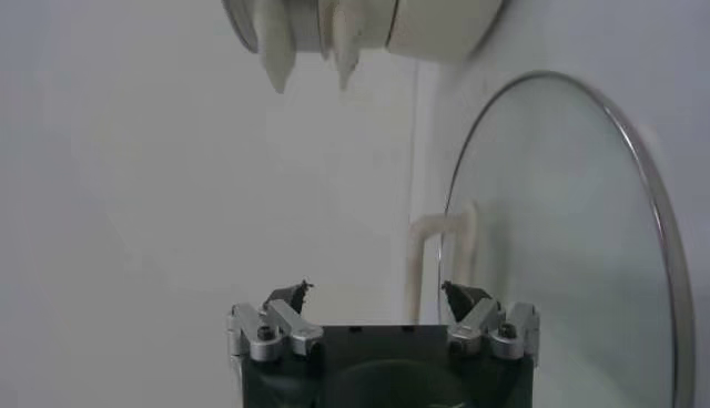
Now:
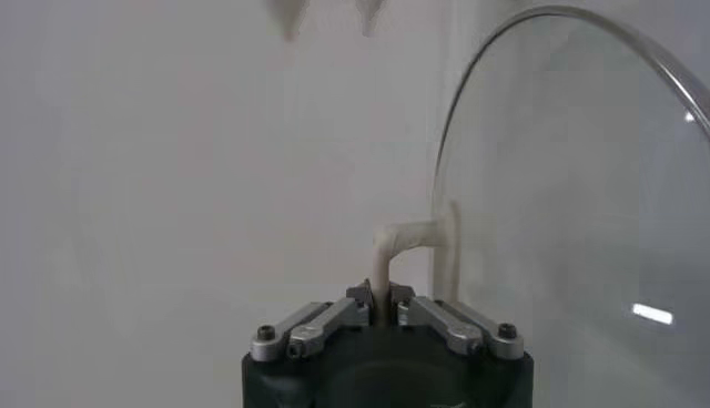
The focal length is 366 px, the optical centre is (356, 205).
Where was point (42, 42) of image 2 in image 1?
[41, 80]
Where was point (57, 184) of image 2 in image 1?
[42, 207]
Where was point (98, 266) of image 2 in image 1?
[75, 285]
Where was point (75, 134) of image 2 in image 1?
[64, 162]
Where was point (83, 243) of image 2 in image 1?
[62, 263]
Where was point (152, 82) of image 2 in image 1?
[140, 118]
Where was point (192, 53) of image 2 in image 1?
[178, 95]
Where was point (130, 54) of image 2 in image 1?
[121, 93]
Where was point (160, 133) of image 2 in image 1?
[144, 163]
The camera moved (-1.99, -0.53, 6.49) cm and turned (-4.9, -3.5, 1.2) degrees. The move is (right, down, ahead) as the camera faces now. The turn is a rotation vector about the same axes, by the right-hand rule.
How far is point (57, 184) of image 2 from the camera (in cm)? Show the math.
Match in image 1: (42, 207)
Lens distortion: small
Corrected for the turn = (42, 207) rotated by (4.9, 3.5, -1.2) degrees = (78, 182)
Parallax in x = 78 - 57 = 21 px
Pixels from centre = 78 - 356 = -278 px
Depth = (focal length * move right - pixels from centre * move ahead) / parallax = (366 * (-1.99) - (-278) * 6.49) / 21 = (-728.34 - (-1804.22)) / 21 = 1075.88 / 21 = 51.2 cm
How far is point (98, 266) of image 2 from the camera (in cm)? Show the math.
Match in image 1: (75, 285)
Lens distortion: small
Corrected for the turn = (75, 285) rotated by (4.9, 3.5, -1.2) degrees = (114, 255)
Parallax in x = 114 - 98 = 16 px
Pixels from centre = 114 - 356 = -242 px
Depth = (focal length * move right - pixels from centre * move ahead) / parallax = (366 * (-1.99) - (-242) * 6.49) / 16 = (-728.34 - (-1570.58)) / 16 = 842.24 / 16 = 52.6 cm
